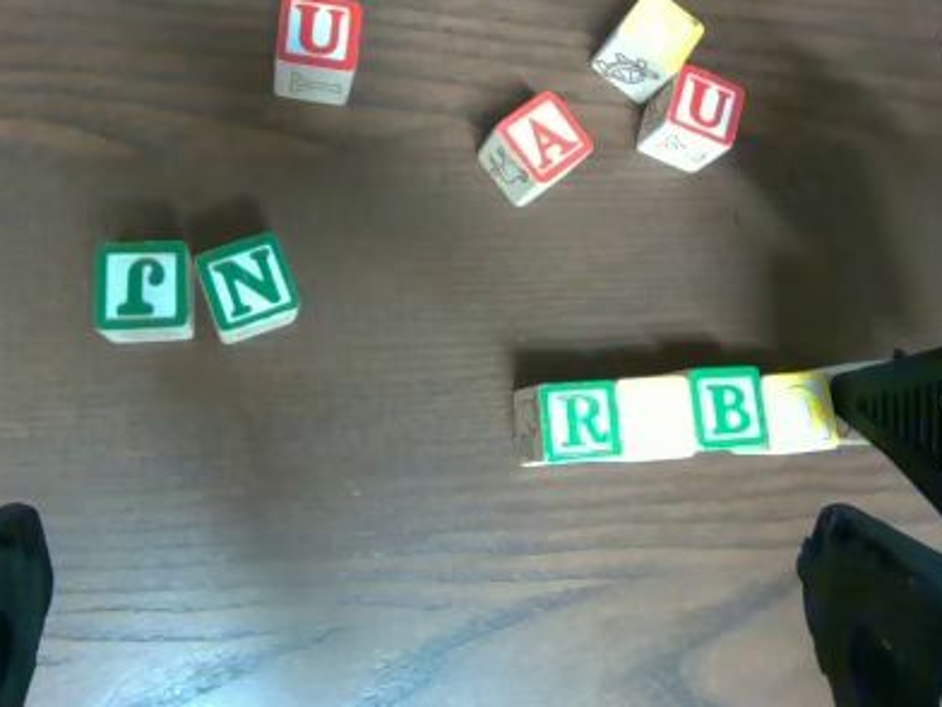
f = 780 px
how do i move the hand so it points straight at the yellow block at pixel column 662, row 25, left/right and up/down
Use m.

right: 0.101 m, up: 0.023 m

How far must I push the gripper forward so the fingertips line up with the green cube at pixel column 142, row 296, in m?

0.159 m

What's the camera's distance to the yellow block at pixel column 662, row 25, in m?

0.325 m

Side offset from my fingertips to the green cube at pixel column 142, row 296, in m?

left: 0.092 m

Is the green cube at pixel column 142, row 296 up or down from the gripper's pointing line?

down

